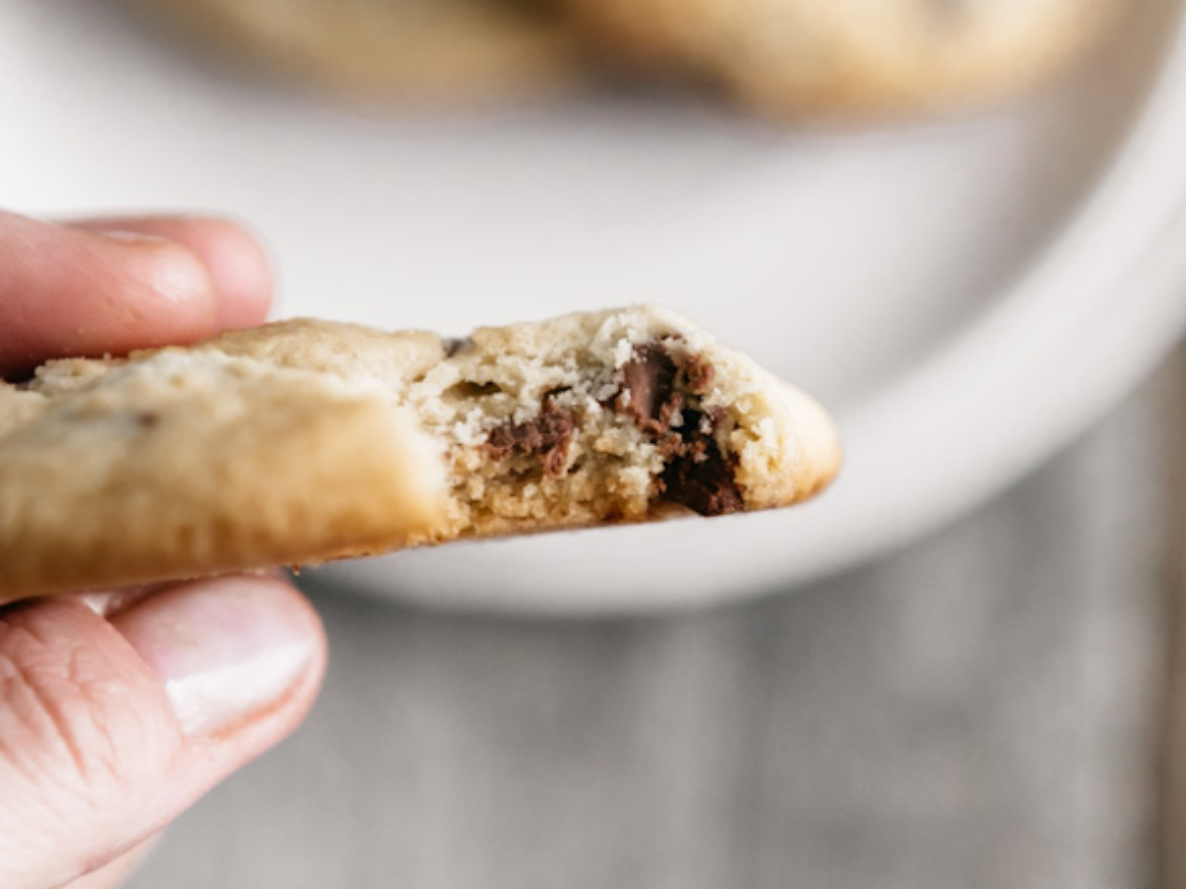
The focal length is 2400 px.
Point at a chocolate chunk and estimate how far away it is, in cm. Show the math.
Position in the image: (680, 426)
Endpoints: (645, 342), (717, 513)
Span in the image = √((717 − 645)² + (513 − 342)²) = 186 px
Real span ≈ 1.2 cm
Depth = focal length × real span / span in the image = 2400 × 1.2 / 186 = 15.5 cm
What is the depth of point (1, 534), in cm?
14.2
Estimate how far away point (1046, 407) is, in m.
0.23
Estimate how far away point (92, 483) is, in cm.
14.3
